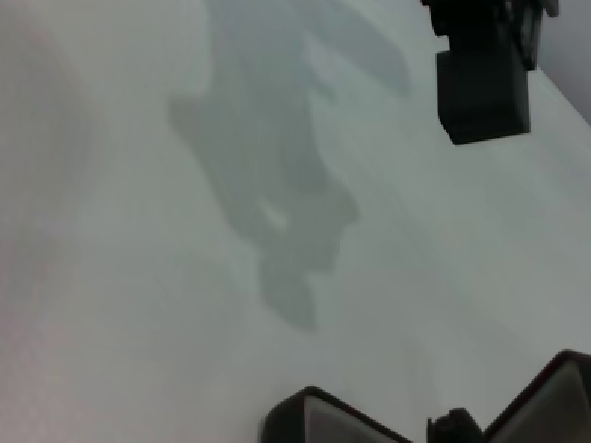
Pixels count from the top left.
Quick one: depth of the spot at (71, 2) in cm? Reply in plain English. The depth is 28.6 cm.
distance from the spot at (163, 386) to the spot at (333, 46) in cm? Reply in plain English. roughly 22.8 cm
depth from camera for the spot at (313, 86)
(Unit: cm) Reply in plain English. About 38.3 cm.
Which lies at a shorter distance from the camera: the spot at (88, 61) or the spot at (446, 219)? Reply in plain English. The closer one is the spot at (88, 61).
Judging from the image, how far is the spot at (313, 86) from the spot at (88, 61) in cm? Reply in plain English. ~12.6 cm
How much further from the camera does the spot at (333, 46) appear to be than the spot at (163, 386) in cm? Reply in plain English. 18.5 cm farther.
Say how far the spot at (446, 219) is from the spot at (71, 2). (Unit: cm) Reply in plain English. ~20.2 cm
